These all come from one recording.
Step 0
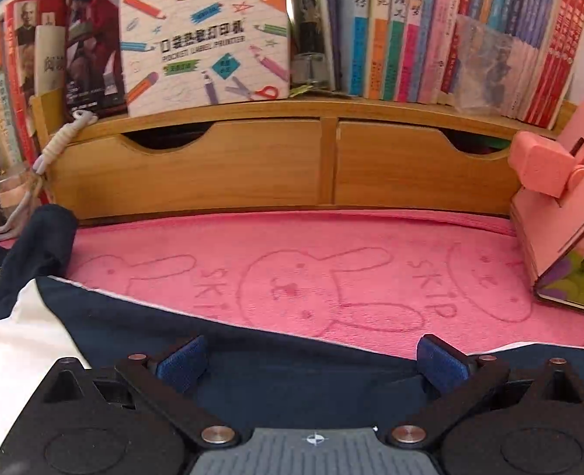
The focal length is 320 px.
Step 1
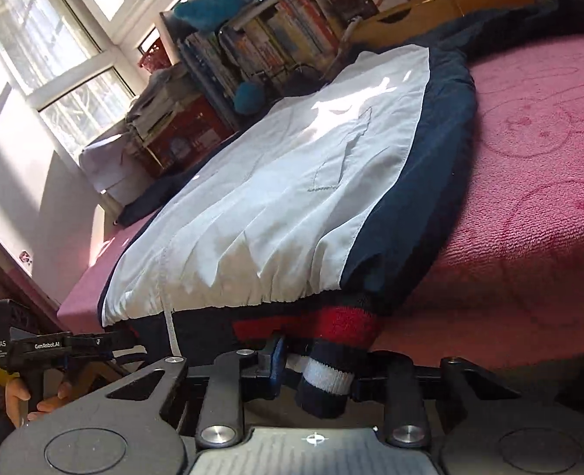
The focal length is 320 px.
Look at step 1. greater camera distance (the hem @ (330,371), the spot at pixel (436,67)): the spot at pixel (436,67)
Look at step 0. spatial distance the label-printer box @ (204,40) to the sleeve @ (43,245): 17.2 cm
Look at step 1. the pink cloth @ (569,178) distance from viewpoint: 10.6 cm
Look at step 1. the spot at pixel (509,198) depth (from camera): 12.2 cm
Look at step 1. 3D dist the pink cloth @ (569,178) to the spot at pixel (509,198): 3.3 cm
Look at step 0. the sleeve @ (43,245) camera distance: 17.6 cm
